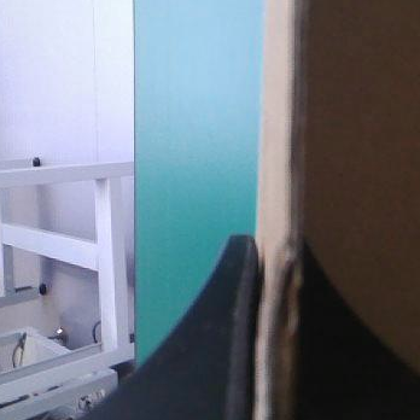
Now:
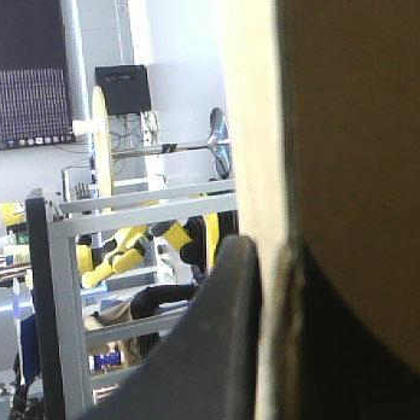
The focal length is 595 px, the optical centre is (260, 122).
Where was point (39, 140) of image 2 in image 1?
out of view
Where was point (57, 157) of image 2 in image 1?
out of view
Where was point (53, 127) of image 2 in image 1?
out of view
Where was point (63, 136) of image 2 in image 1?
out of view
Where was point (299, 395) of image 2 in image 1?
on the gripper
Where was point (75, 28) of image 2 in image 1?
out of view
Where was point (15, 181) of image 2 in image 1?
out of view
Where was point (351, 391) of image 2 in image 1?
on the gripper
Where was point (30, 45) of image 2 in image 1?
out of view
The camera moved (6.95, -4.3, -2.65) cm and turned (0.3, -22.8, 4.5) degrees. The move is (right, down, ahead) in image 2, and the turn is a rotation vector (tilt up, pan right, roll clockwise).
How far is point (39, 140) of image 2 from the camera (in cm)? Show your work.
In image 1: out of view, so can't triangulate
Estimated depth ≈ 465.3 cm
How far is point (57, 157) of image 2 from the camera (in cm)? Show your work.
In image 1: out of view, so can't triangulate
Estimated depth ≈ 470.6 cm
